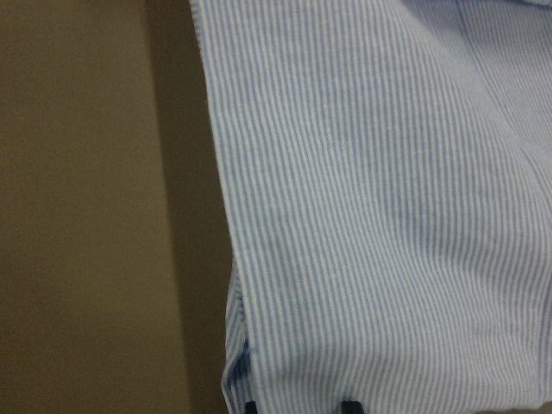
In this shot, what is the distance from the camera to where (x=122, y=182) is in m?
0.15

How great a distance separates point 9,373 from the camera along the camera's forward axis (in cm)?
13.5

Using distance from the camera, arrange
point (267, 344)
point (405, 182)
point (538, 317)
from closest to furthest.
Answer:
point (267, 344) < point (405, 182) < point (538, 317)

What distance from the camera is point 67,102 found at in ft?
0.49

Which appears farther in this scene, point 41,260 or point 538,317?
point 538,317

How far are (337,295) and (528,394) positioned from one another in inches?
4.36

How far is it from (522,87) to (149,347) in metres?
0.20

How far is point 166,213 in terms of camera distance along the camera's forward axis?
0.507 feet

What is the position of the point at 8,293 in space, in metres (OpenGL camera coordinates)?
(-0.093, -0.029, -0.138)

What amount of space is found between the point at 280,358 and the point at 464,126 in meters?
0.11

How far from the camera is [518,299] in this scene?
0.17 m

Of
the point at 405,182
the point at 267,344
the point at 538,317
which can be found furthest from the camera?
the point at 538,317

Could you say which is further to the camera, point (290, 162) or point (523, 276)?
point (523, 276)

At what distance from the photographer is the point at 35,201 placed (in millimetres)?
143

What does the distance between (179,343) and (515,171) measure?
0.14 m

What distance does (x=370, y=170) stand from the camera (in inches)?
5.88

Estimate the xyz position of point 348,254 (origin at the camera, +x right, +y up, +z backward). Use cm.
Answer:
(2.5, -1.6, -13.8)

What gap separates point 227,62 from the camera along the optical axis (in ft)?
0.46

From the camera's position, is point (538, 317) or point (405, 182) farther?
point (538, 317)

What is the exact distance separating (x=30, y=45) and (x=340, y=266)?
0.458ft

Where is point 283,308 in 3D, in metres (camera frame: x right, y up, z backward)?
(0.002, -0.032, -0.130)

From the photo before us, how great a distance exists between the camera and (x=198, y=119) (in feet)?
0.53

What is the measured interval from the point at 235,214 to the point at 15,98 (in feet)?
0.30
